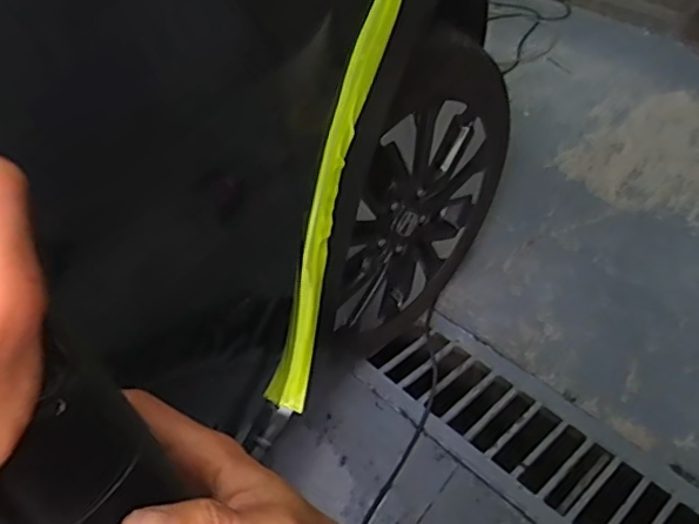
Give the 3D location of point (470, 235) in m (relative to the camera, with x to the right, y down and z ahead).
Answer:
(0.254, -0.055, 1.361)

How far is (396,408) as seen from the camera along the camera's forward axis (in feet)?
3.942

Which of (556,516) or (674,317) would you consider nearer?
(556,516)

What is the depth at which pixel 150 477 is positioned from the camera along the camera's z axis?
256 millimetres

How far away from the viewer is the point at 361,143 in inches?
35.29

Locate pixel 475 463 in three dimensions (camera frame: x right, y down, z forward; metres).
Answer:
(0.212, 0.339, 1.092)

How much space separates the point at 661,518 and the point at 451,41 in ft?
2.686

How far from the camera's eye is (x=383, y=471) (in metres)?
1.123

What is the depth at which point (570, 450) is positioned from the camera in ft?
3.746

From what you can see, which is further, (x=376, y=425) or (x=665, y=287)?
(x=665, y=287)

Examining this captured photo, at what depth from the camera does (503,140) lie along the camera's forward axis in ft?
3.964

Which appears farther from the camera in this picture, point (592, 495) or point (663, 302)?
point (663, 302)

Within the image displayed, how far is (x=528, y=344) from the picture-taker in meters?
1.292

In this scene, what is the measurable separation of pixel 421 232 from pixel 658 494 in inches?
23.12

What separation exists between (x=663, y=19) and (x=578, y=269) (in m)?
1.354

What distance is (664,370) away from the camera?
3.916ft

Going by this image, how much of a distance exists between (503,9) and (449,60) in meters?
1.689

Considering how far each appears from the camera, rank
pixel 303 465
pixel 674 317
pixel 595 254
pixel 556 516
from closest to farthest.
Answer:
pixel 556 516, pixel 303 465, pixel 674 317, pixel 595 254

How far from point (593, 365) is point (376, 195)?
54.4 cm

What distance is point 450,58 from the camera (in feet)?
3.231

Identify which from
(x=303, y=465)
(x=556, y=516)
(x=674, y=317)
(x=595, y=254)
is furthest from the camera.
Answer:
(x=595, y=254)

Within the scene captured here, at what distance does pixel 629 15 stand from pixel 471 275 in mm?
1427

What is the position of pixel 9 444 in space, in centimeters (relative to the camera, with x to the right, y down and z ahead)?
(-9.2, 5.0, 18.6)
